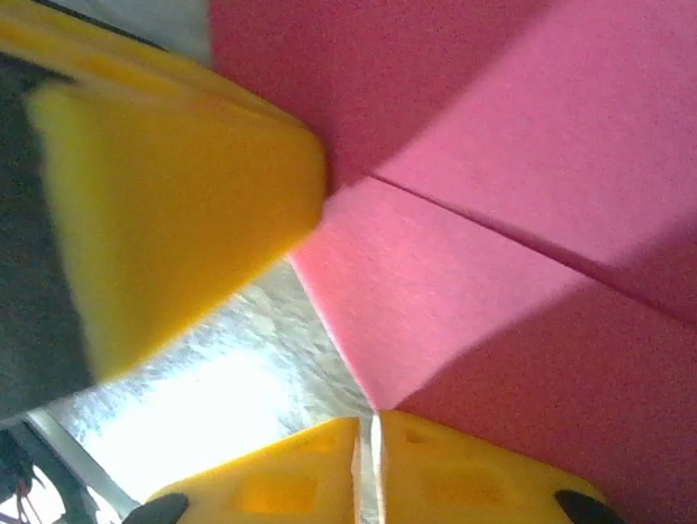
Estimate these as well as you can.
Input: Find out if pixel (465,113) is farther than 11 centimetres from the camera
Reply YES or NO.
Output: NO.
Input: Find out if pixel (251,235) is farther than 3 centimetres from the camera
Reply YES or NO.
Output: YES.
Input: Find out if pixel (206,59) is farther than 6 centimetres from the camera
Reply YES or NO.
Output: YES.
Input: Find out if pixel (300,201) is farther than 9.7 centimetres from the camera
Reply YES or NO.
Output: NO.
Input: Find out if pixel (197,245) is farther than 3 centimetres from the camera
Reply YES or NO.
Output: YES.
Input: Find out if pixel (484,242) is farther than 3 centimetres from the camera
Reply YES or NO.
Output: YES.
